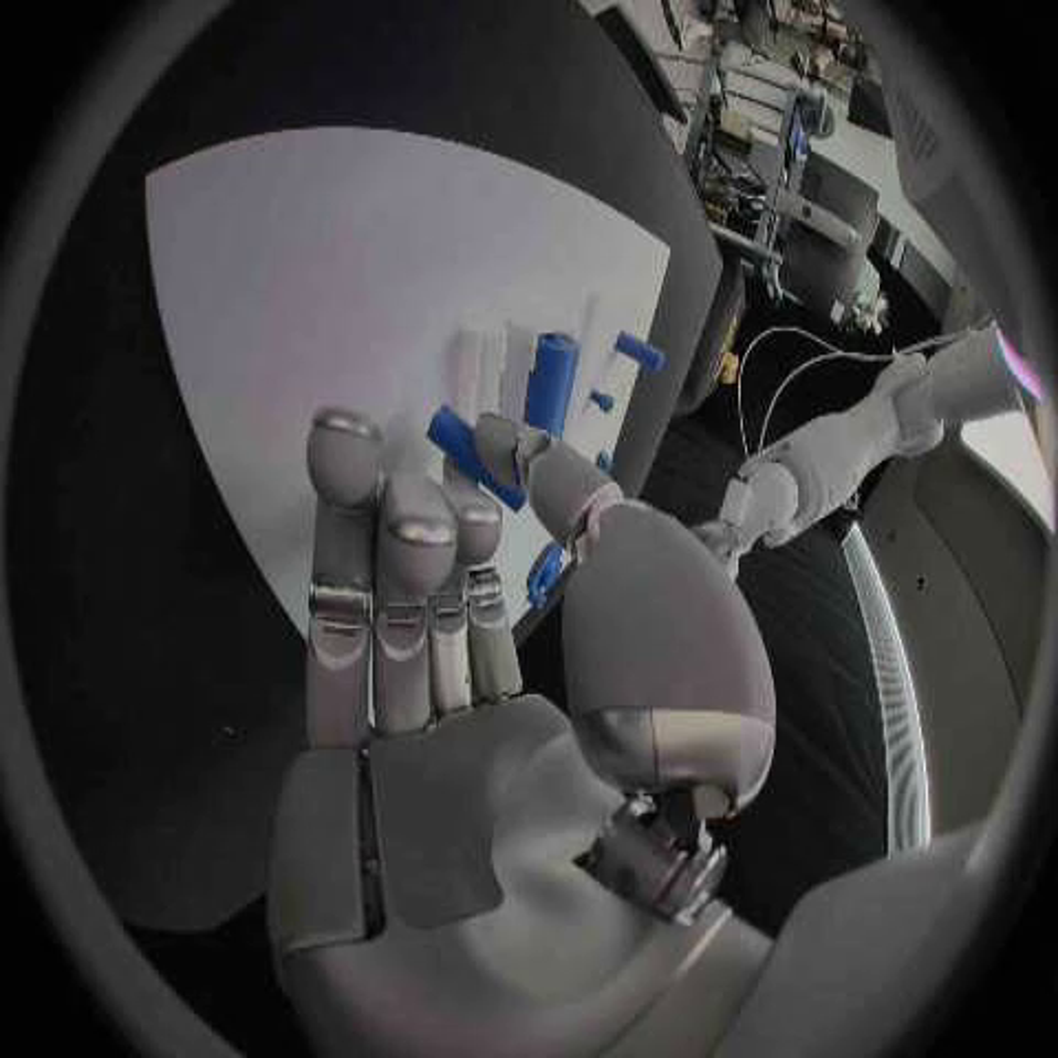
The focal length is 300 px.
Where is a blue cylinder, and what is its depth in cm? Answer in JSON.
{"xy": [552, 375], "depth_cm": 15.6}
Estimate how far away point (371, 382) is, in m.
0.109
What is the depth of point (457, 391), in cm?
14.8
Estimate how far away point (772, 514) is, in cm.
29.6
